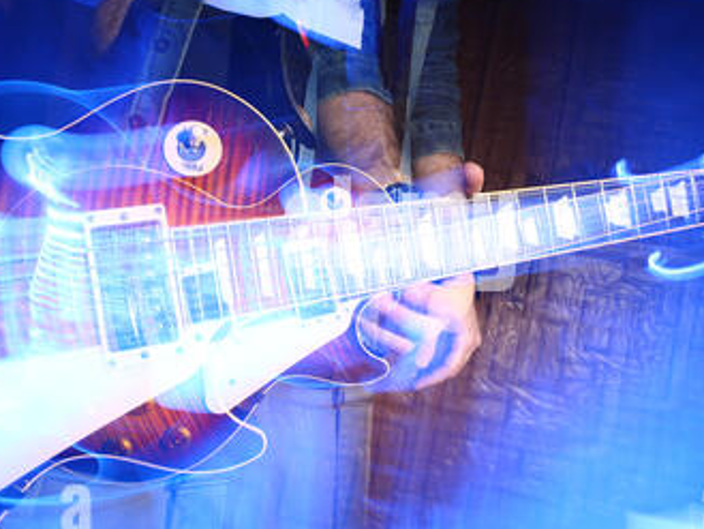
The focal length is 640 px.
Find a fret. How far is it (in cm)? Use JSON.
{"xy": [309, 264], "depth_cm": 39.2}
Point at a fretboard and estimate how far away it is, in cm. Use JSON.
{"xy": [439, 238], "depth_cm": 41.4}
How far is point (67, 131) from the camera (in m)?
0.36
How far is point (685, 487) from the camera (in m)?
0.52
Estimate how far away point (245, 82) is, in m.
0.43
